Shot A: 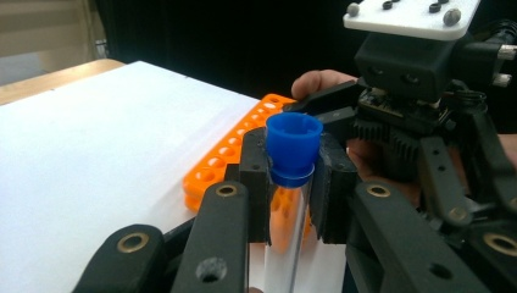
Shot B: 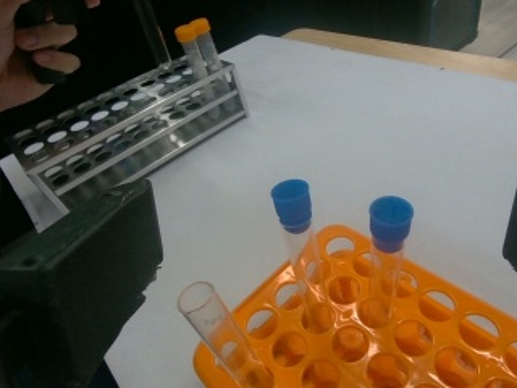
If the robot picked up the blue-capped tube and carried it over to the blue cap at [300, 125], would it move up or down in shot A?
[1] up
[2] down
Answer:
[1]
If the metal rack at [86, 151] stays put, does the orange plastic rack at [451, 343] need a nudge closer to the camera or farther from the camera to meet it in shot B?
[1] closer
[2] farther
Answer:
[2]
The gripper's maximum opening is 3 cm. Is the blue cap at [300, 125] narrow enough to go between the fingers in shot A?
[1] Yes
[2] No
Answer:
[1]
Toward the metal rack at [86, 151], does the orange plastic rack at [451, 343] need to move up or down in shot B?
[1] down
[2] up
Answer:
[2]
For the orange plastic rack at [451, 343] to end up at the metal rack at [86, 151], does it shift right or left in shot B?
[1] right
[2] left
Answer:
[2]
